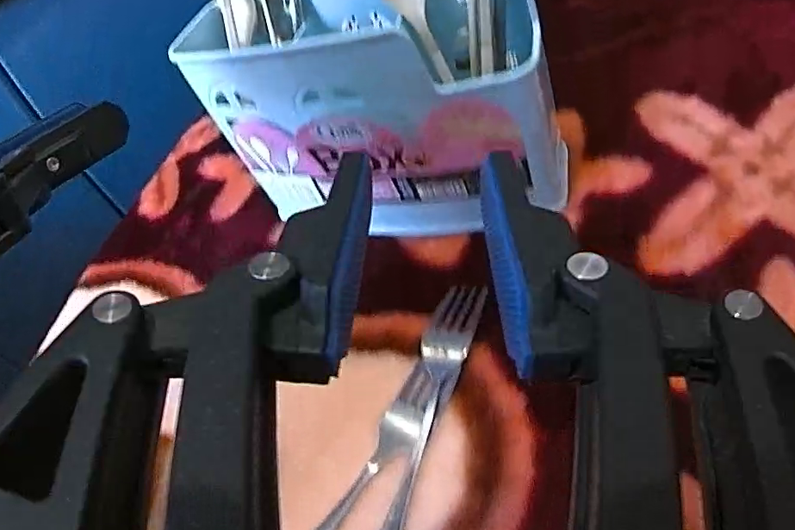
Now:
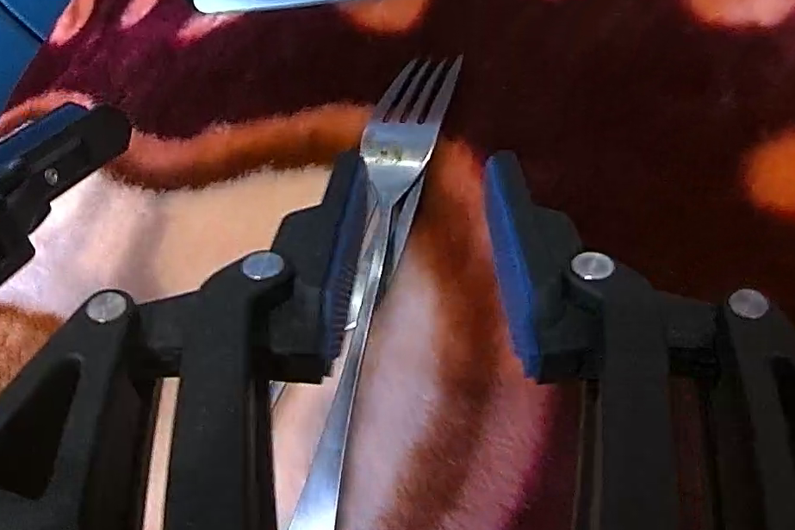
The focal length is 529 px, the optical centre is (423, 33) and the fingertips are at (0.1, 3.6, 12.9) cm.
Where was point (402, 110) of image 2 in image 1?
[448, 321]
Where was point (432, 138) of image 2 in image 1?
[468, 342]
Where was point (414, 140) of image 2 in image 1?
[456, 342]
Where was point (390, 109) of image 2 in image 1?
[440, 319]
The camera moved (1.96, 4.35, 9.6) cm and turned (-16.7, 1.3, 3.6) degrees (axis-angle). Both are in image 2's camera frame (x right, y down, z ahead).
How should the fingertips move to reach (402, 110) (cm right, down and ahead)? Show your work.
Same point in image 1: (448, 321)
Lens distortion: too large to triangulate
Depth ≈ 16.1 cm
Right of the camera = (x - centre x) × depth / focal length = (402 - 423) × 16.1 / 529 = -0.6 cm
Down from the camera = (y - centre y) × depth / focal length = (110 - 33) × 16.1 / 529 = 2.3 cm
From the fingertips = (right, down, depth) - fingertips = (-0.6, 2.3, 16.1) - (0.1, 3.6, 12.9) = (-0.7, -1.3, 3.2) cm
Would the fingertips close on that exact spot? no
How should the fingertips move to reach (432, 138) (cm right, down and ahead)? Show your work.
Same point in image 1: (468, 342)
Lens distortion: too large to triangulate
Depth ≈ 15.0 cm
Right of the camera = (x - centre x) × depth / focal length = (432 - 423) × 15.0 / 529 = 0.3 cm
Down from the camera = (y - centre y) × depth / focal length = (138 - 33) × 15.0 / 529 = 3.0 cm
From the fingertips = (right, down, depth) - fingertips = (0.3, 3.0, 15.0) - (0.1, 3.6, 12.9) = (0.2, -0.6, 2.1) cm
Would the fingertips close on that exact spot? no
